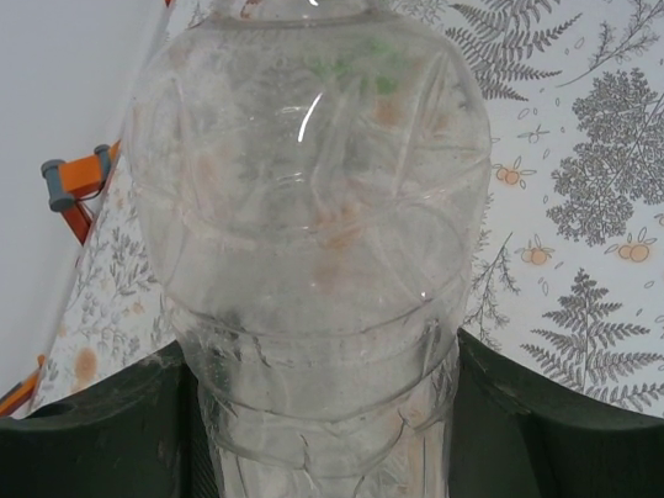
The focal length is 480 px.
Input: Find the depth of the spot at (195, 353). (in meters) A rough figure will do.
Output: 0.11 meters
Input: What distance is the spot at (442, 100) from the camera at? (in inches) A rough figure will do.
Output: 15 inches
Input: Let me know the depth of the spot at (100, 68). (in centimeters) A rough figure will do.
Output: 58 centimeters
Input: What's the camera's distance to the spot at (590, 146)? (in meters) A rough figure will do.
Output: 0.33 meters
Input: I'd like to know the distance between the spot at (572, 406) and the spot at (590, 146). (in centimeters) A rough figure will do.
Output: 31 centimeters
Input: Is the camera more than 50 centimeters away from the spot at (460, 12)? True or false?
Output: false
